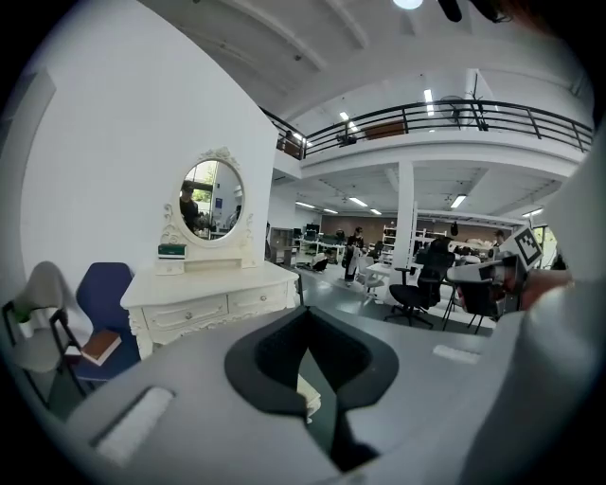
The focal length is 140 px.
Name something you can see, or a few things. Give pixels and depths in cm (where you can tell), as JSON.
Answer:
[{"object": "dressing table", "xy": [204, 302], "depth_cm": 54.2}, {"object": "stool", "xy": [309, 393]}]

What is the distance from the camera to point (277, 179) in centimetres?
397.0

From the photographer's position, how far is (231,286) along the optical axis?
66.1 centimetres

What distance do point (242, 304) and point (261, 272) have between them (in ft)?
0.92

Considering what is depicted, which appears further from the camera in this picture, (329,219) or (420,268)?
(329,219)

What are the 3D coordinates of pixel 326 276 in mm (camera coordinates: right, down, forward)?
(558, 947, 3585)

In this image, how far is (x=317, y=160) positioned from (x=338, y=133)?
907 millimetres

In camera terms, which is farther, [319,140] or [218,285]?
[319,140]

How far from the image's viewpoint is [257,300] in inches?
29.42

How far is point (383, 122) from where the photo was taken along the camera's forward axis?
85.38 inches

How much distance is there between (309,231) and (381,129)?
348.9 cm

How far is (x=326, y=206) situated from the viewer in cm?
484.0

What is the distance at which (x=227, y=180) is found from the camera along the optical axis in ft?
3.02

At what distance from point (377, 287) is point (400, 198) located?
1.90 m

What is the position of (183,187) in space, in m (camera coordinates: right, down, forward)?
(-0.759, -0.328, 0.705)

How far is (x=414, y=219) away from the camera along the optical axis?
1835mm

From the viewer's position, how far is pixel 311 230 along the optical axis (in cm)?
480.2

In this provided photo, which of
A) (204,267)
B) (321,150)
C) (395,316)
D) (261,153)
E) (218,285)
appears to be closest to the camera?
(218,285)
